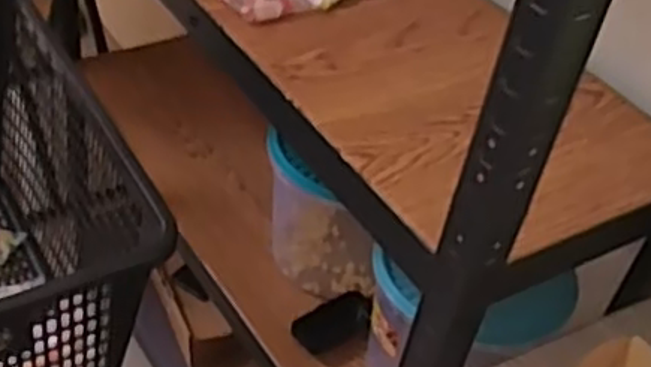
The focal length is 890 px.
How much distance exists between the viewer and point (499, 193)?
0.660 metres

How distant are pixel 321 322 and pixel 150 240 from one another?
36.8cm

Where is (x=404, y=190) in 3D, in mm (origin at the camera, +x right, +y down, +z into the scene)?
(66, 8, 773)

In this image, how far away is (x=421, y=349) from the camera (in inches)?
30.68

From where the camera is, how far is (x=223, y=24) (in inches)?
36.93

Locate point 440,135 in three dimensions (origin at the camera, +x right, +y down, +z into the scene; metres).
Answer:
(0.104, -0.043, 0.850)

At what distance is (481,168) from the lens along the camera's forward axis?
647 millimetres

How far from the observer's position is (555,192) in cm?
80.2

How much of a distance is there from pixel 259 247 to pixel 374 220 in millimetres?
452

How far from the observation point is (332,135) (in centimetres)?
82.7

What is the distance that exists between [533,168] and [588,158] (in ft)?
0.721

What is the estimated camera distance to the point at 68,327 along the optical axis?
0.786 m

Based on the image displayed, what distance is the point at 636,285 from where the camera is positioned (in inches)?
37.87

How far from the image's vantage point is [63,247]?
1169 mm

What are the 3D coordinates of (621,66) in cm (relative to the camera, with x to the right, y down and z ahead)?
(30.0, -11.7, 96.8)

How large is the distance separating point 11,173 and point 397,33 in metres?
0.613
